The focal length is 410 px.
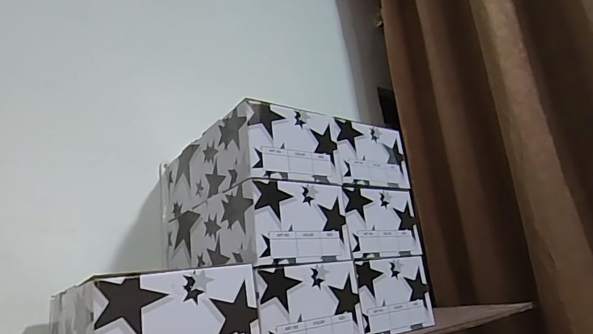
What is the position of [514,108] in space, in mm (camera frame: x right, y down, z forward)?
(397, -107, 740)

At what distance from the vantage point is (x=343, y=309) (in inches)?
19.70

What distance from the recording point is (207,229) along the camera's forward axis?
553 mm

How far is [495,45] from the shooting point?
2.546 ft

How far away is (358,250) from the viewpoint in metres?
0.558

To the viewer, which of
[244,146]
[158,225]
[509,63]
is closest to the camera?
[244,146]

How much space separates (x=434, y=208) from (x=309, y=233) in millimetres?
514

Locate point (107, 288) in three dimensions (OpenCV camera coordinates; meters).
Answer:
(-0.152, 0.098, 0.328)

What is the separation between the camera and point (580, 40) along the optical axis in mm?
703

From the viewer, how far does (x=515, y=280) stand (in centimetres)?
75.3

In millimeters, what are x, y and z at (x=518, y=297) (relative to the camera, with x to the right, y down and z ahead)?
(408, 240, 744)

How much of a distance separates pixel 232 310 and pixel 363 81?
2.900 feet

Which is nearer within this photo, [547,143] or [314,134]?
[314,134]

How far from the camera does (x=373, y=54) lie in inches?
45.26

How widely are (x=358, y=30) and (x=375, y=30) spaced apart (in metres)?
0.048

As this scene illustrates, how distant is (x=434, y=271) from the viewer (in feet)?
2.920

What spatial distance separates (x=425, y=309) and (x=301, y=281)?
226 mm

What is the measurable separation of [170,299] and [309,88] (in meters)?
0.801

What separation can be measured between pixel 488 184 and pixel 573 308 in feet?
0.823

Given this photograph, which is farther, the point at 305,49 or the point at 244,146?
the point at 305,49

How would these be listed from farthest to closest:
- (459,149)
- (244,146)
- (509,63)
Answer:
(459,149)
(509,63)
(244,146)

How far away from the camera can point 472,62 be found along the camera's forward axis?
0.830 meters

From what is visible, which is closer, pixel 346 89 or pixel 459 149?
pixel 459 149
